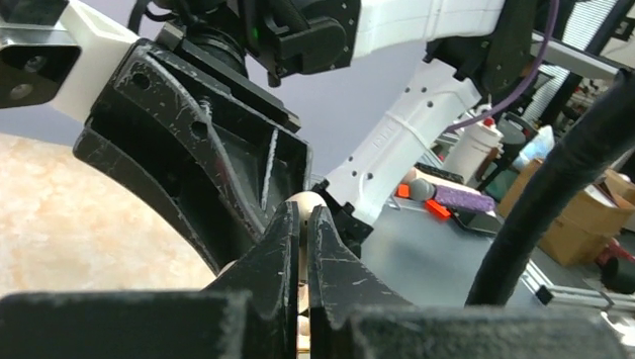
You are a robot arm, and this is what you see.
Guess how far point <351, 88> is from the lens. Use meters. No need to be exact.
Around 0.79 meters
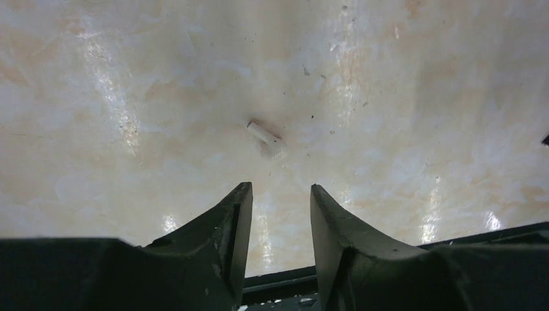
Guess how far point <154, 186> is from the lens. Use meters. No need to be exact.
Around 0.19 meters
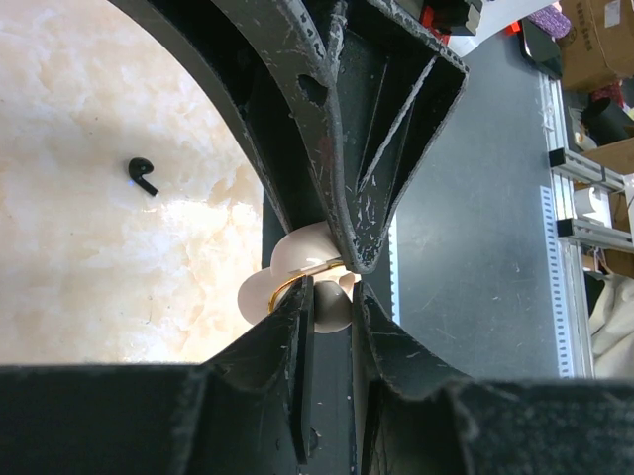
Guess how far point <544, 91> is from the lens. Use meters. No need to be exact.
Around 0.77 meters
